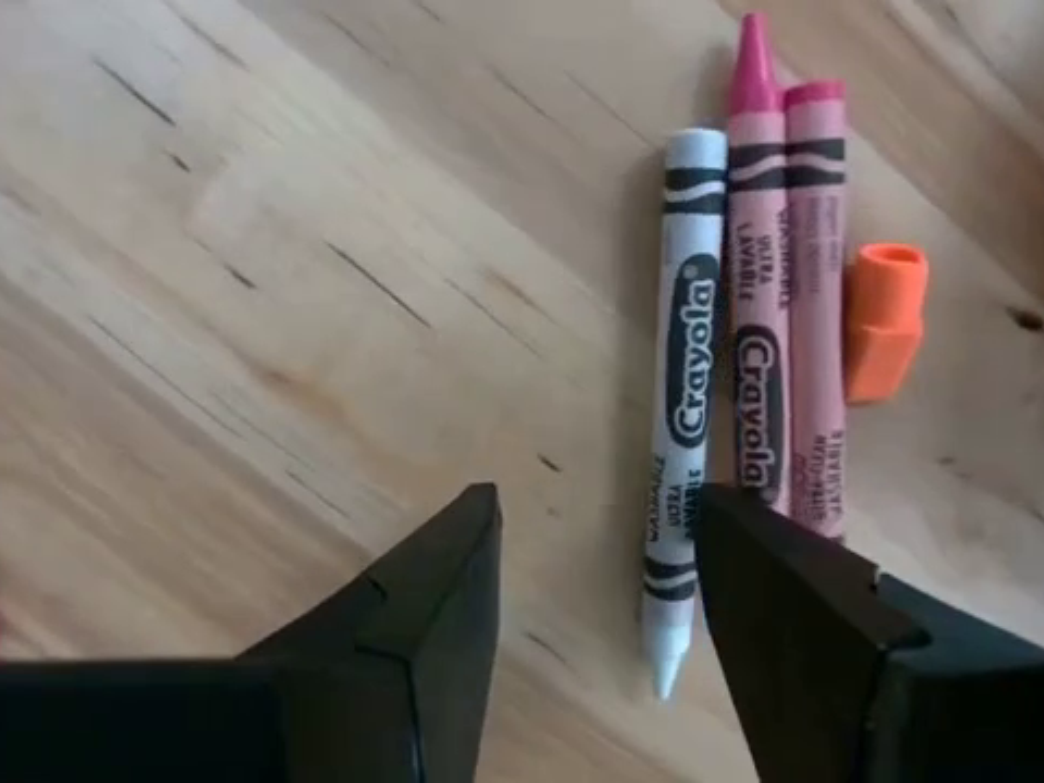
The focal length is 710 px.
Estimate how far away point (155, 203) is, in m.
0.11
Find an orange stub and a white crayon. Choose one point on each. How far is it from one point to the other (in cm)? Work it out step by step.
Orange stub: at (879, 322), depth ≈ 10.6 cm
White crayon: at (677, 414), depth ≈ 10.8 cm
Gap across the image ≈ 3.3 cm
Depth gap = 10.8 - 10.6 = 0.2 cm
Total distance = √(gap across the image² + depth gap²) = √(3.3² + 0.2²) = 3.3 cm
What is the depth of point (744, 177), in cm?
10.3
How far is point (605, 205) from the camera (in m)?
0.11
